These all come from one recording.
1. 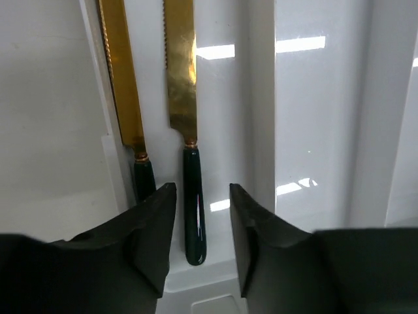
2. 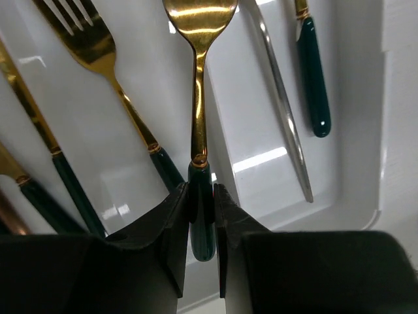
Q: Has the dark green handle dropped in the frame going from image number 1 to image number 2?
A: No
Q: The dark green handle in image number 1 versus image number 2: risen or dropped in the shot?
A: Dropped
